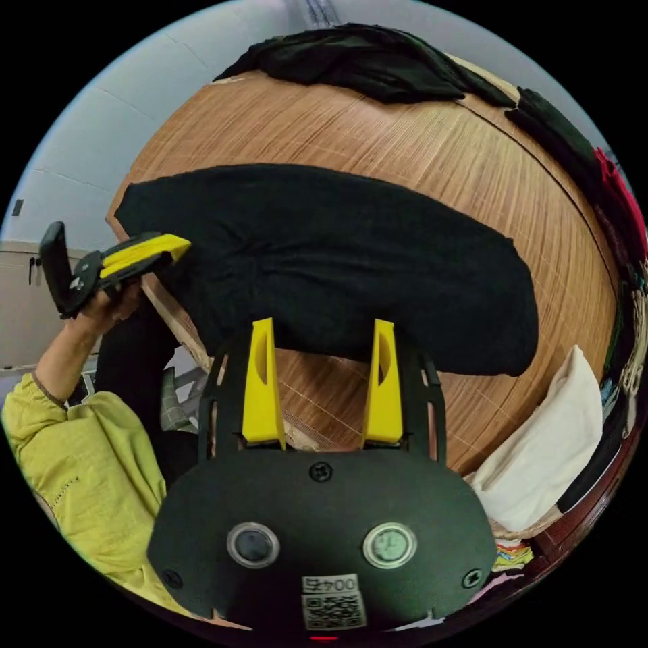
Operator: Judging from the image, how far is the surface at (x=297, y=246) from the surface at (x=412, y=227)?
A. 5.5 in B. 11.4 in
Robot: A
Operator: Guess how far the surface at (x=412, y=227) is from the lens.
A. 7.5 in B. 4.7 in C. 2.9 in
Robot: A
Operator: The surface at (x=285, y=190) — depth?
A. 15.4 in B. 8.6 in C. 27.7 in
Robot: B
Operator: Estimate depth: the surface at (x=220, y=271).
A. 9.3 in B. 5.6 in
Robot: A
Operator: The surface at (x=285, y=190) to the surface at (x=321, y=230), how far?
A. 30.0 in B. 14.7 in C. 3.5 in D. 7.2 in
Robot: C
